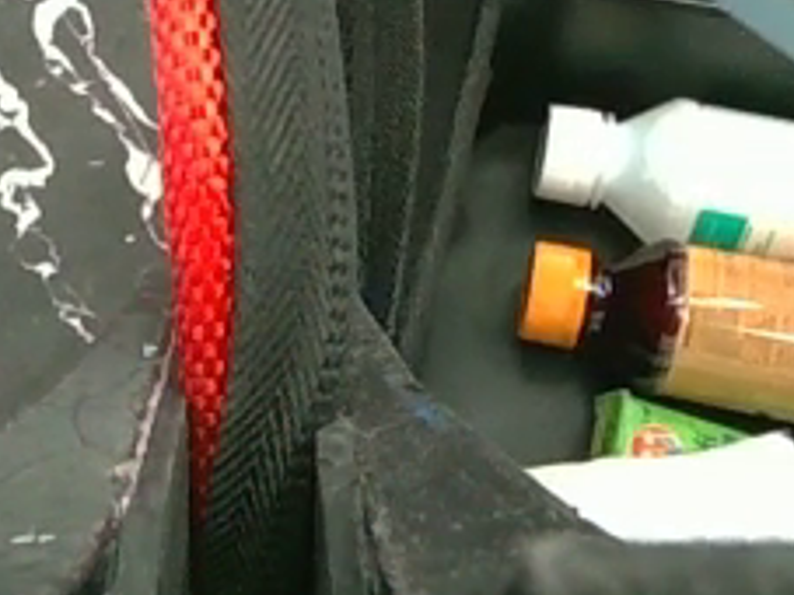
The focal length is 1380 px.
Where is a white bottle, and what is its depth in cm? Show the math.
Position in the image: (736, 180)
Opposite edges: (710, 243), (726, 111)
Apparent span = √((726 − 710)² + (243 − 111)²) = 133 px
Physical span ≈ 3.9 cm
Distance from the camera = focal length × physical span / apparent span = 1380 × 3.9 / 133 = 40.5 cm
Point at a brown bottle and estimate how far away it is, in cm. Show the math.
Position in the image: (743, 337)
Opposite edges: (695, 404), (723, 249)
Apparent span = √((723 − 695)² + (404 − 249)²) = 158 px
Physical span ≈ 4.4 cm
Distance from the camera = focal length × physical span / apparent span = 1380 × 4.4 / 158 = 38.4 cm
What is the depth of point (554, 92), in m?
0.42
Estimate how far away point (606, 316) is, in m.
0.39
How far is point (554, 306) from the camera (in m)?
0.38
